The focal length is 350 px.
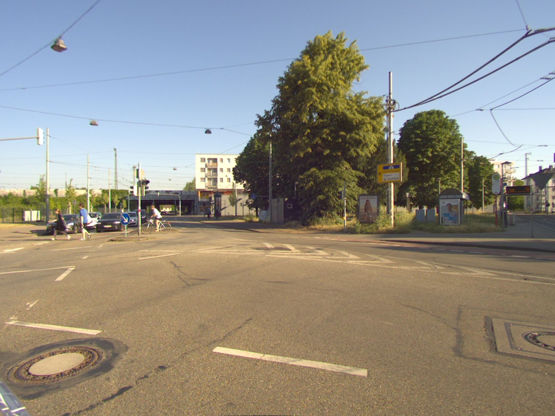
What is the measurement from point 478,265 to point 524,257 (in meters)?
3.11

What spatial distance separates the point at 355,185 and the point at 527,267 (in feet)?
68.7

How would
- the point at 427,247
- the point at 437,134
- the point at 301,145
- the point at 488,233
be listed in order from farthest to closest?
the point at 437,134, the point at 301,145, the point at 488,233, the point at 427,247

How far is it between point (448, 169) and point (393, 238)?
24.3 m

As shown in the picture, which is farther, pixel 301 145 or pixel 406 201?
pixel 406 201

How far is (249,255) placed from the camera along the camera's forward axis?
423 inches

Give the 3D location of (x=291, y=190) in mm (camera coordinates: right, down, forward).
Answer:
(2035, -2358, 49411)

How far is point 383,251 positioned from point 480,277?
16.2 ft

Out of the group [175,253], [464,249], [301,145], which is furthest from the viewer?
[301,145]

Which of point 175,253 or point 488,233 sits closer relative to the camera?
point 175,253

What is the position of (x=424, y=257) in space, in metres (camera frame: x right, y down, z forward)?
(4.70, 1.53, 11.26)

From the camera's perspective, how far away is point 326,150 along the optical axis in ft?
88.6

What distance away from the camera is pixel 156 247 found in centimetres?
1338

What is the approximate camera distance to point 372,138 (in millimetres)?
27431

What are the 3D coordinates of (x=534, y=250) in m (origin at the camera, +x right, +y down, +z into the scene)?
(9.43, 1.50, 13.07)

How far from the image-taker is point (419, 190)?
43.0 m

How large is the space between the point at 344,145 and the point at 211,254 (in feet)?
60.5

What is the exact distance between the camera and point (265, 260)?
9681mm

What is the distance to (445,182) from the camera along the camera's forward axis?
137ft

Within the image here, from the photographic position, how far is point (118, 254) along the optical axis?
10.9m

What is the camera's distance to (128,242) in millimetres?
16005

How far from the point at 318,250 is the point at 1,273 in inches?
360

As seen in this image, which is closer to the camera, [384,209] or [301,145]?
[384,209]
